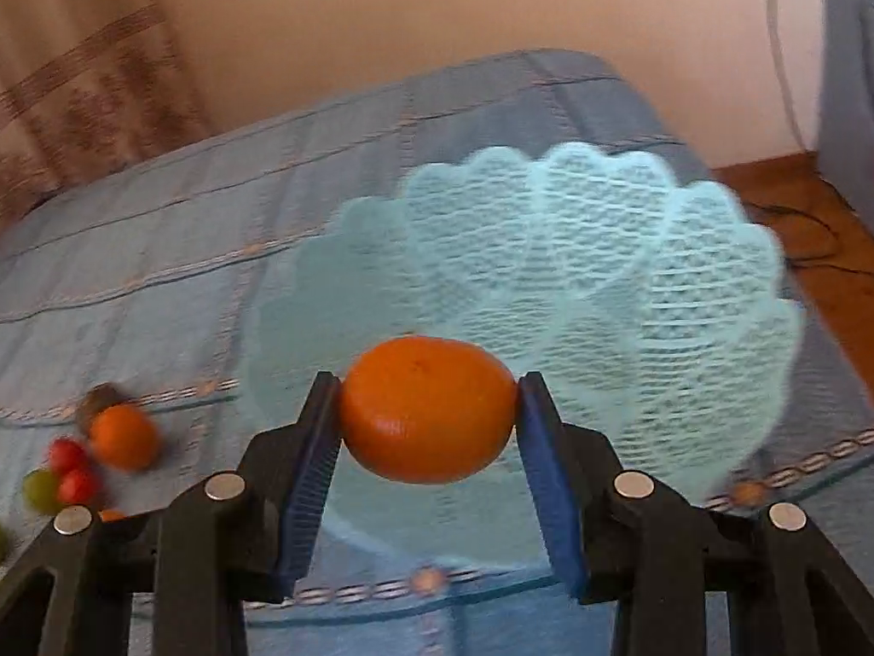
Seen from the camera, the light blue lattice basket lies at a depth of 25.2 cm.
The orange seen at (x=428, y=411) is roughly 3.8 cm across.
